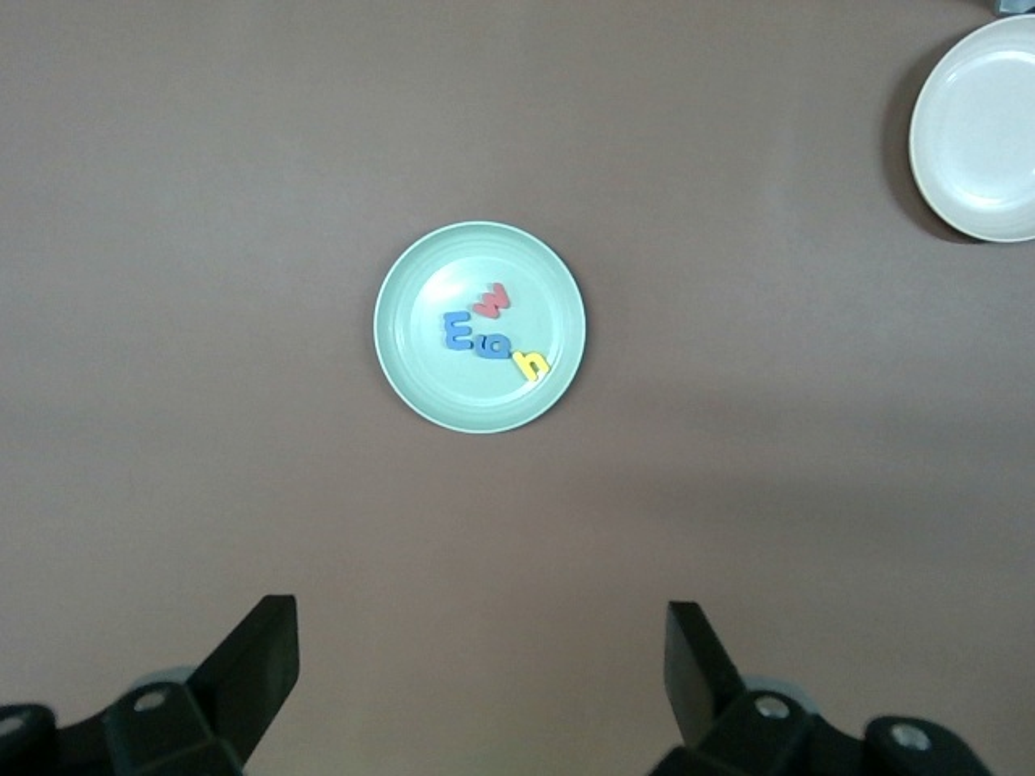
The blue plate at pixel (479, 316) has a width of 199 mm.
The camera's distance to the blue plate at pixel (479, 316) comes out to 610 mm.
